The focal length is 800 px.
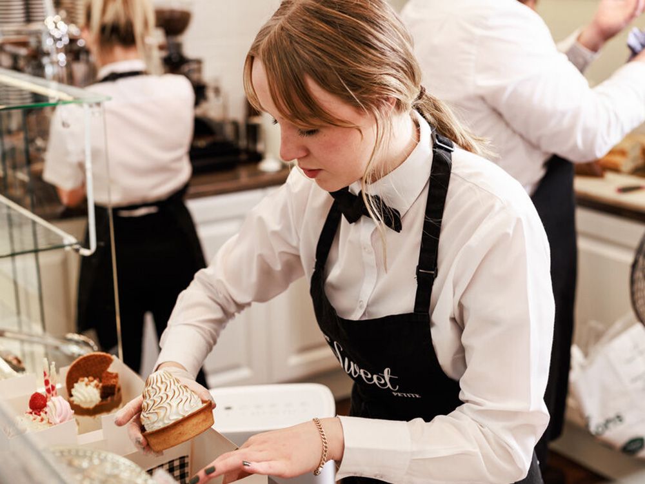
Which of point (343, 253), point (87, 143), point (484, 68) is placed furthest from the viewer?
point (484, 68)

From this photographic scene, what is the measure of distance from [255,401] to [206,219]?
4.13 ft

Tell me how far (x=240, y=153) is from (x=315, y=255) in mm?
1814

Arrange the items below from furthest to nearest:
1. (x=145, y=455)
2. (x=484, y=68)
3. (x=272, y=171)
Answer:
(x=272, y=171)
(x=484, y=68)
(x=145, y=455)

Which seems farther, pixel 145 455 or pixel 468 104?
pixel 468 104

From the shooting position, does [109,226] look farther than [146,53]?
No

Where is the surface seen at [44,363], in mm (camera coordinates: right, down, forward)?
(-352, 154, 1020)

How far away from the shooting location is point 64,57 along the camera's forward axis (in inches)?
98.7

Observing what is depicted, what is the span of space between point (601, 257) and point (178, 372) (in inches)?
69.1

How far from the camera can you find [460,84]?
68.7 inches

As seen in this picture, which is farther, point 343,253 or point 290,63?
point 343,253

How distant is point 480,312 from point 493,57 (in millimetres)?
924

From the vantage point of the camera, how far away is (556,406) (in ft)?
7.50

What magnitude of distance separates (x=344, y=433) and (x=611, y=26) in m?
1.29

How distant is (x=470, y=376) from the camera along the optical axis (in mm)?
945

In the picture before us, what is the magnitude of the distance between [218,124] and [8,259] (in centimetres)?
176

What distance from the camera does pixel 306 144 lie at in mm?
941

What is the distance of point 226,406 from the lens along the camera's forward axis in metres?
1.43

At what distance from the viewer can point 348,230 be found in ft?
3.74

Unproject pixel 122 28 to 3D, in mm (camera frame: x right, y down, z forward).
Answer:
(-544, -579, 2184)

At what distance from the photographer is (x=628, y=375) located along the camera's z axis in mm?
2209

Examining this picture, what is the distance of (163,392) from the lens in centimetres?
92

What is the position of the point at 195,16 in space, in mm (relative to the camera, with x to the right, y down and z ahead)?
(-485, -858, 3059)
